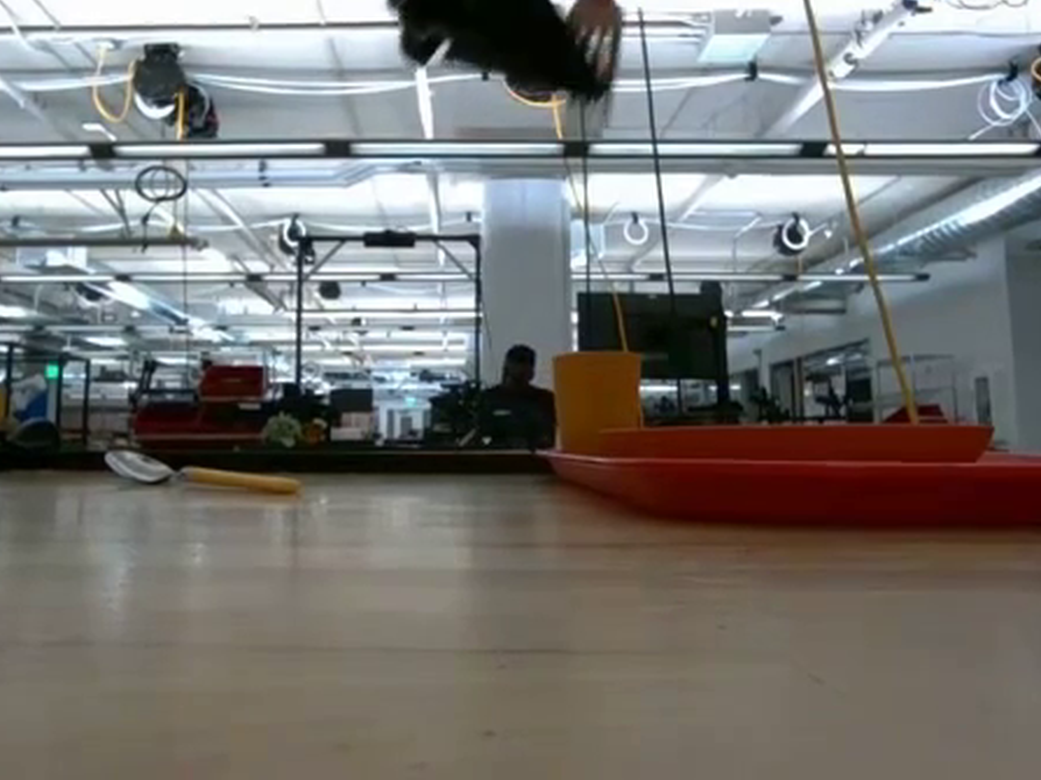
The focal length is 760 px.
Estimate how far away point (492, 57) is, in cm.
34.8
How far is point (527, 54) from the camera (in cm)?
34.1
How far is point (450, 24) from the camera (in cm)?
36.2
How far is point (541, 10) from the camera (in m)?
0.340
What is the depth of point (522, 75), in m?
0.362
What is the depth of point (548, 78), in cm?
35.2
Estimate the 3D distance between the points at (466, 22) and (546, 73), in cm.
4.8
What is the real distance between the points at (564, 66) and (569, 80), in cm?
0.7
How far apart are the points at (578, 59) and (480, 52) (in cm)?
4.5
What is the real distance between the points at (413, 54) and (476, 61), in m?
0.063
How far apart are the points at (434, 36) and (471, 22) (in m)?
0.126
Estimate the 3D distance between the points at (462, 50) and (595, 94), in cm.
6.6
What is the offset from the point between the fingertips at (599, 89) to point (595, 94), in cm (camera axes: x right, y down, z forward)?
-0.3, 0.4, -0.4
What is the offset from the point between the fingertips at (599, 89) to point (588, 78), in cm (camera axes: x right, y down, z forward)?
-0.7, -0.2, -0.8
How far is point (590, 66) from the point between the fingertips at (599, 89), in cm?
1.4
